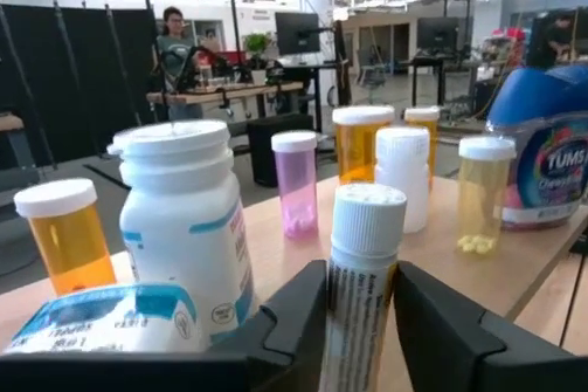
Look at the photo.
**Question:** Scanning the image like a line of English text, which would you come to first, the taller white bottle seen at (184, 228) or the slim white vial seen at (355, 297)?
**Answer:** the taller white bottle

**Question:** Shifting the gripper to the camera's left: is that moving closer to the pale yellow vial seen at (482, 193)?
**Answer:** no

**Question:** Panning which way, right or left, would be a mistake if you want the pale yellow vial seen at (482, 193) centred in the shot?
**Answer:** left

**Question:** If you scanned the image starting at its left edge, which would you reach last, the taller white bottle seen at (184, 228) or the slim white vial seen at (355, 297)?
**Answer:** the slim white vial

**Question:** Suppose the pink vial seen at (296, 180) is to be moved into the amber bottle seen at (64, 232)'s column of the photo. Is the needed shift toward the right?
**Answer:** no

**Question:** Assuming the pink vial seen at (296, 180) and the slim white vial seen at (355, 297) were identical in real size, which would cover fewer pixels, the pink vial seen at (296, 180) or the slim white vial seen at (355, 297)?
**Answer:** the pink vial

